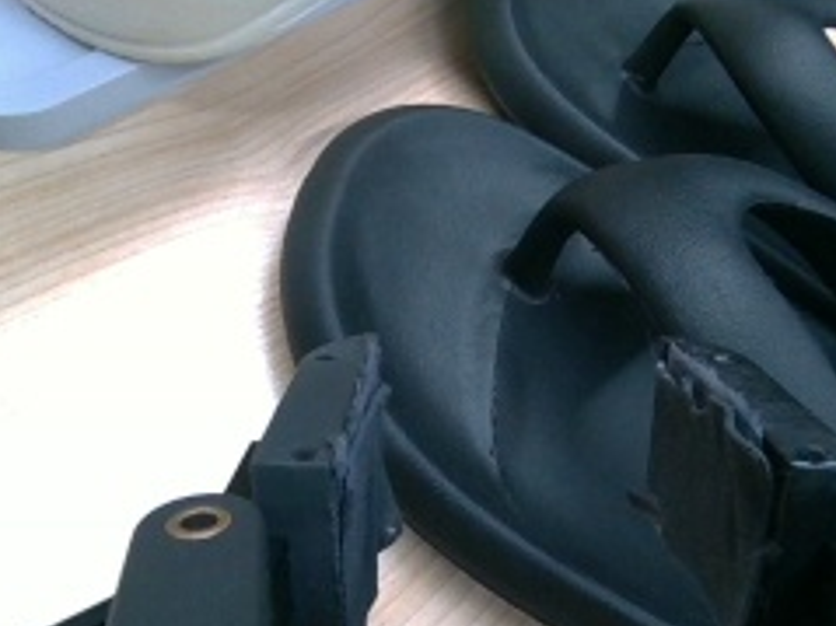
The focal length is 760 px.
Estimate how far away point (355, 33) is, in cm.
22.3
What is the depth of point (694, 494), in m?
0.094
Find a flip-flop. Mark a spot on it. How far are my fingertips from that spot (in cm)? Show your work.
Where the fingertips would meet: at (512, 401), depth ≈ 11.2 cm
Flip-flop: at (519, 326), depth ≈ 18.0 cm
Ahead = object depth − fingertip depth = 18.0 − 11.2 = 6.8 cm
Right of the fingertips ≈ 0.8 cm
Down from the fingertips ≈ -1.6 cm
Straight-line distance = √(ahead² + right² + down²) = √(6.8² + 0.8² + (-1.6)²) = 7.0 cm
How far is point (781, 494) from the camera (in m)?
0.074
